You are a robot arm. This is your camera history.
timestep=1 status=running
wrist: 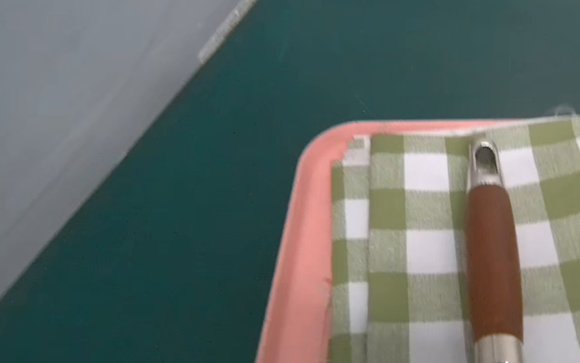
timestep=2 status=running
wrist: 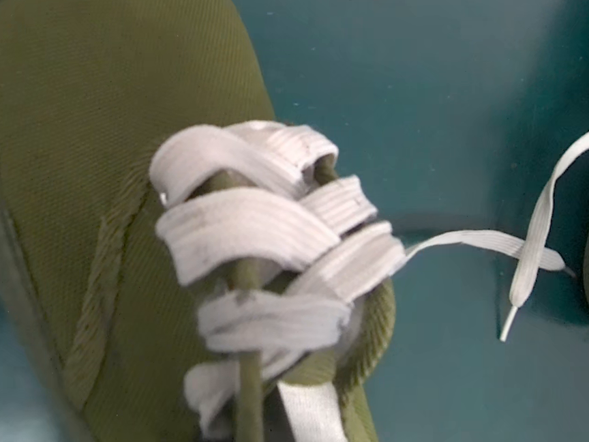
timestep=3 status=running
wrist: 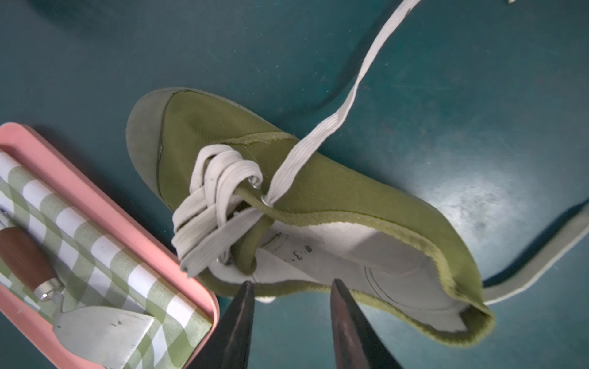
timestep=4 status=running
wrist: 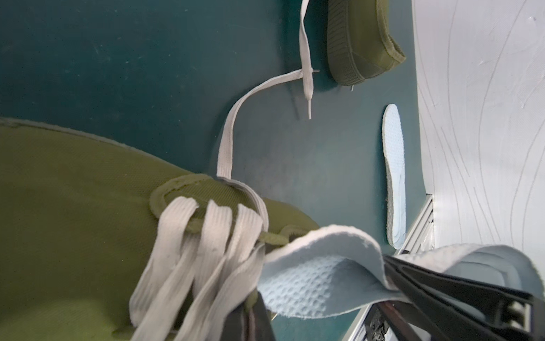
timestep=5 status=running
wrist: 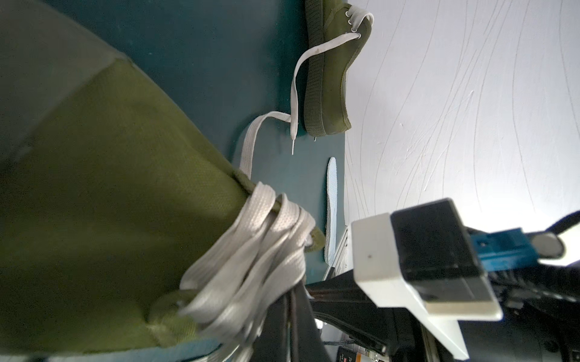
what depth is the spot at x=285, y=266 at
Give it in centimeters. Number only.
8.1
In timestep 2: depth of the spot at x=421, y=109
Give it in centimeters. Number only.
24.6
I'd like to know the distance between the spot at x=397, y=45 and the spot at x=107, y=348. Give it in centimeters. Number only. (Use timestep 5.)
74.2
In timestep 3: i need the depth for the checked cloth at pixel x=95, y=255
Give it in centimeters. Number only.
20.9
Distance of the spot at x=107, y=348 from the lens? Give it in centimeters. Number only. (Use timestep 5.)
9.9
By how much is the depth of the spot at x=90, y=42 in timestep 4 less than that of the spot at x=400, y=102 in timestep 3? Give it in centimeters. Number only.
2.9
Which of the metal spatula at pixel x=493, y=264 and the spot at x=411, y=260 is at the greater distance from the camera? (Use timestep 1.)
spot at x=411, y=260
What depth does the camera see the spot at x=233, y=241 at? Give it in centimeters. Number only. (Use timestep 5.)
8.5
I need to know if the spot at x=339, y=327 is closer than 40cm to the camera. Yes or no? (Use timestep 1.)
yes
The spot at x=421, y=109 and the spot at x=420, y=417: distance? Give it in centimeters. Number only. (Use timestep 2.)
14.1
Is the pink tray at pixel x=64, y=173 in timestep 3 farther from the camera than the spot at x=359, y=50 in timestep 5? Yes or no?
no
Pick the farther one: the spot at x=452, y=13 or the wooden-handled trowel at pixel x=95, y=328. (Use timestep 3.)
wooden-handled trowel at pixel x=95, y=328
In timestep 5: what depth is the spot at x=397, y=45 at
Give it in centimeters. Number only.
56.7
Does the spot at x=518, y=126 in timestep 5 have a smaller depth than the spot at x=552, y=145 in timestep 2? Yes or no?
no
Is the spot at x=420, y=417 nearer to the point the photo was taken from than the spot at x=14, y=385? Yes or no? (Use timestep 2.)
no
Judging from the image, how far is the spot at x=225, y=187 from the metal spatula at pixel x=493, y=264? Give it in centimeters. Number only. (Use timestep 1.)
16.5
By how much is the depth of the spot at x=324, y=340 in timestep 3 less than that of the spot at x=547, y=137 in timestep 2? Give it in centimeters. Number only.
11.6
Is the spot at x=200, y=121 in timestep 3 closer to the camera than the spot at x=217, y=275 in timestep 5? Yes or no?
no
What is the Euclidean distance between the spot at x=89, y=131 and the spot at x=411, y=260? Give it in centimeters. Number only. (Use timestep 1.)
24.1
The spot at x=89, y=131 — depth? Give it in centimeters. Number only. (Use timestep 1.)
34.9
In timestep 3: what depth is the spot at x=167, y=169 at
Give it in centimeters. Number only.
18.2
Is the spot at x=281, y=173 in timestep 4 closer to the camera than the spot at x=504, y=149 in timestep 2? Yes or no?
yes
